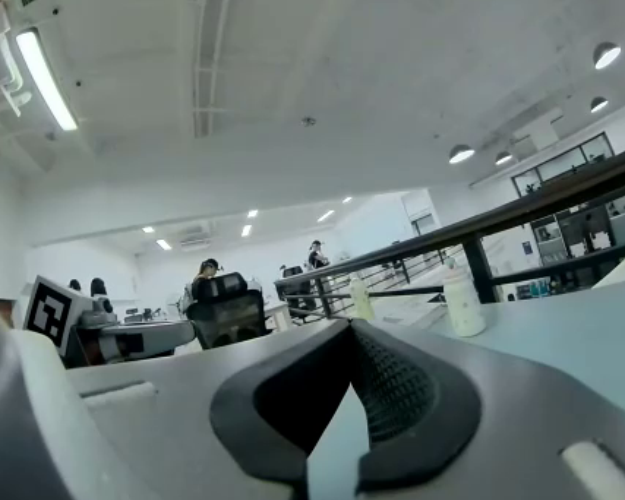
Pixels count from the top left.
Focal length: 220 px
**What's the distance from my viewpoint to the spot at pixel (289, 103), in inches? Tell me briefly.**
Along the camera's viewing axis, the spot at pixel (289, 103) is 116.5 inches out.

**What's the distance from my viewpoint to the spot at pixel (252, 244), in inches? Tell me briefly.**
Along the camera's viewing axis, the spot at pixel (252, 244) is 295.6 inches out.

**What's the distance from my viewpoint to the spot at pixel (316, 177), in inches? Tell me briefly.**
Along the camera's viewing axis, the spot at pixel (316, 177) is 151.9 inches out.

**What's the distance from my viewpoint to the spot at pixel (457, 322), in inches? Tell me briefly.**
Along the camera's viewing axis, the spot at pixel (457, 322) is 18.3 inches out.

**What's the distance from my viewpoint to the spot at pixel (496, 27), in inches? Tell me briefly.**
Along the camera's viewing axis, the spot at pixel (496, 27) is 59.1 inches out.

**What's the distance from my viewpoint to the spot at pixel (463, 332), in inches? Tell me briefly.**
Along the camera's viewing axis, the spot at pixel (463, 332) is 17.8 inches out.

